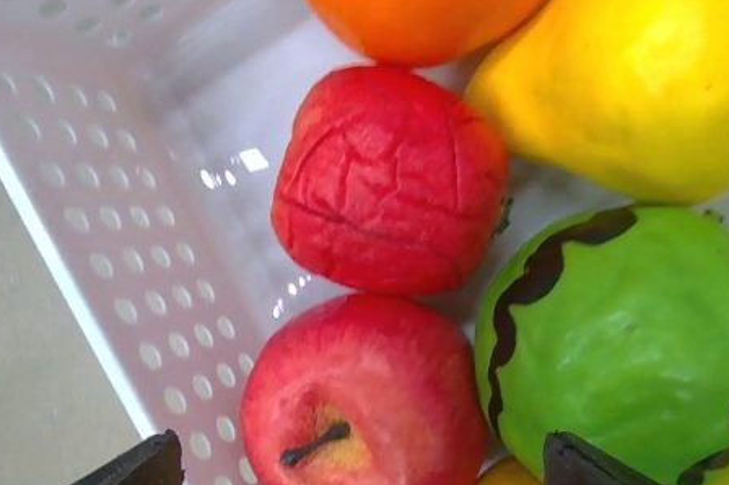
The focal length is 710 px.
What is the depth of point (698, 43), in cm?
15.5
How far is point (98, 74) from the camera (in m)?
0.243
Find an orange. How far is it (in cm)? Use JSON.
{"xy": [417, 2], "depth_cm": 17.8}
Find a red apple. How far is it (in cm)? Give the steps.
Pixel: (365, 428)
Endpoints: (243, 440), (476, 395)
Size in the image = √((476 - 243)² + (440 - 395)²) = 237 px
Physical size ≈ 6.8 cm
Distance = focal length · physical size / size in the image = 710 · 6.8 / 237 = 20.4 cm
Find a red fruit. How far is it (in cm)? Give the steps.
Pixel: (394, 163)
Endpoints: (286, 151), (500, 216)
Size in the image = √((500 - 286)² + (216 - 151)²) = 224 px
Physical size ≈ 6.1 cm
Distance = focal length · physical size / size in the image = 710 · 6.1 / 224 = 19.3 cm
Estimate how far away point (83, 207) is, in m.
0.207
